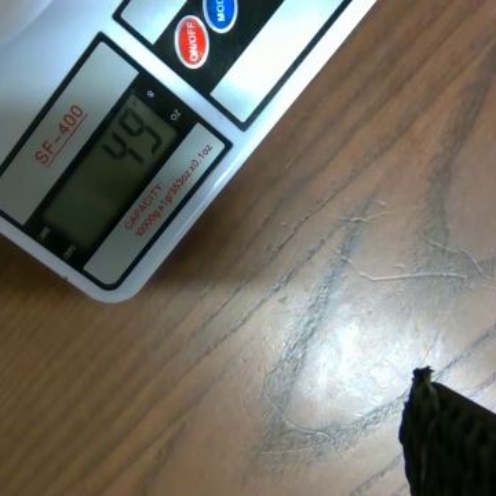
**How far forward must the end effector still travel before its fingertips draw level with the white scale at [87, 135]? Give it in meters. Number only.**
0.079

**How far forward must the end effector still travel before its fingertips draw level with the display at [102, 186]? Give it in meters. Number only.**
0.076

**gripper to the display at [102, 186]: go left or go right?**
left

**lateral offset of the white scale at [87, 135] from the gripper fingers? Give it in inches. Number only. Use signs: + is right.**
-1.4

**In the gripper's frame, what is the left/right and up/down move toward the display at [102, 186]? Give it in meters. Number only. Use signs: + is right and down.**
[-0.032, -0.024]

